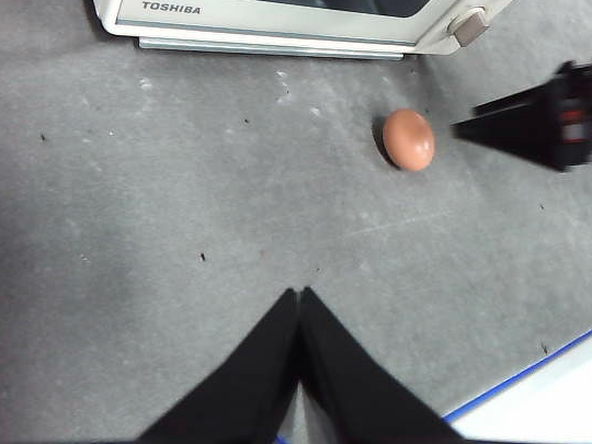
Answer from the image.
Q: How far left or right should I steer the arm to line up with the egg at 407,134? [metres] A rough figure will do. Reply in plain English.
A: The side offset from the fingertips to the egg at 407,134 works out to 0.10 meters right.
Q: I'd like the distance from the camera to the egg at 407,134. [metres] A rough figure will do. Reply in plain English.
A: In this image, the depth of the egg at 407,134 is roughly 0.45 meters.
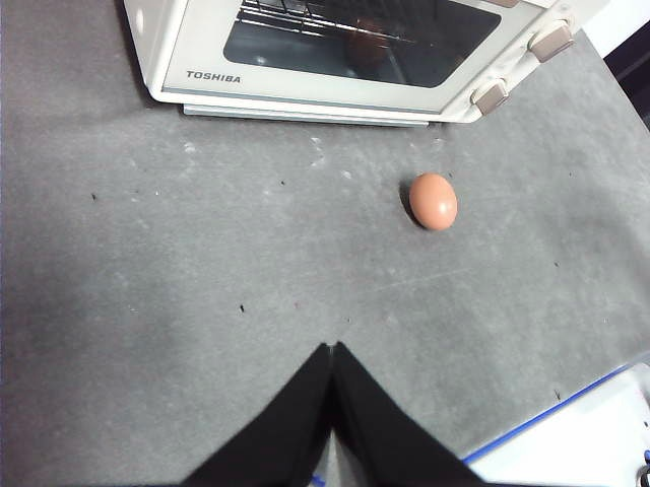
Q: How far left or right should I steer the arm to line up with the egg at 432,195? [metres] A rough figure will do. Reply in plain English.
A: The side offset from the fingertips to the egg at 432,195 works out to 0.09 meters right.
Q: I'd like the distance from the camera to the egg at 432,195. [metres] A rough figure will do. Reply in plain English.
A: In this image, the depth of the egg at 432,195 is roughly 0.44 meters.
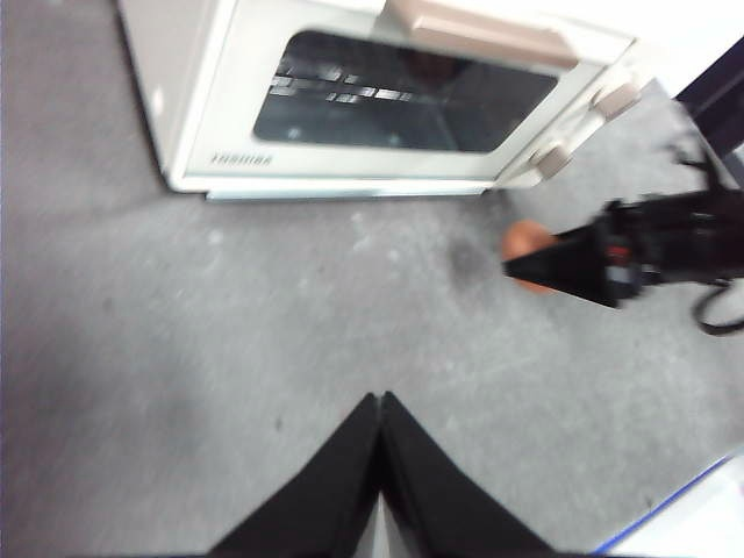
Q: I'd like the distance from the camera to the handle at 433,23. [metres] A rough figure will do. Reply in plain English.
A: In this image, the depth of the handle at 433,23 is roughly 0.27 meters.
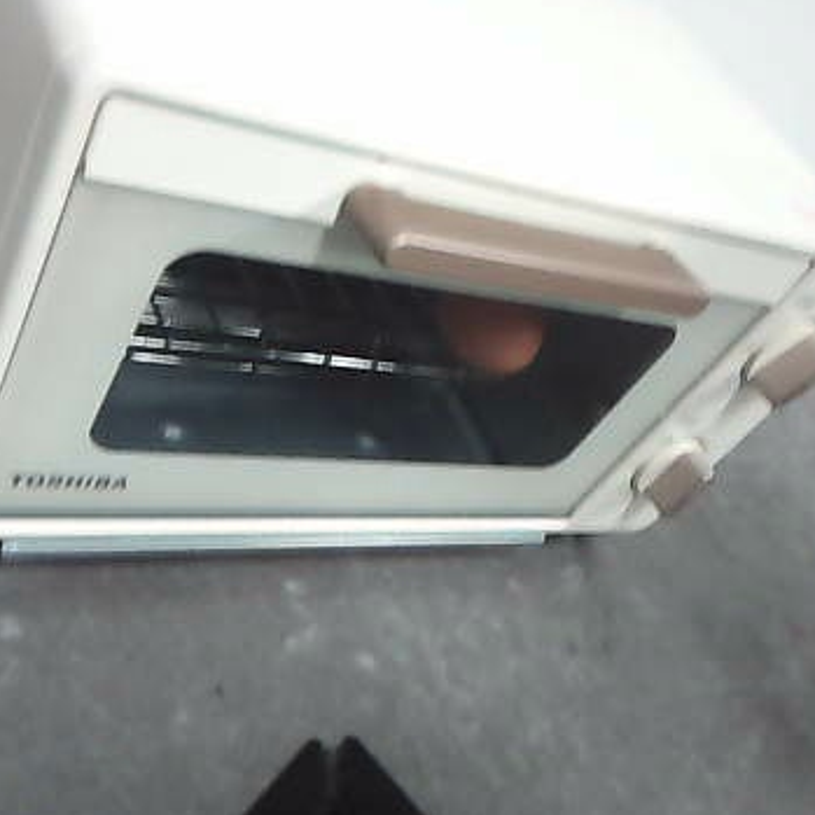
Q: I'd like the distance from the camera to the handle at 419,237. [metres] A rough figure will do. Reply in plain English.
A: In this image, the depth of the handle at 419,237 is roughly 0.29 meters.
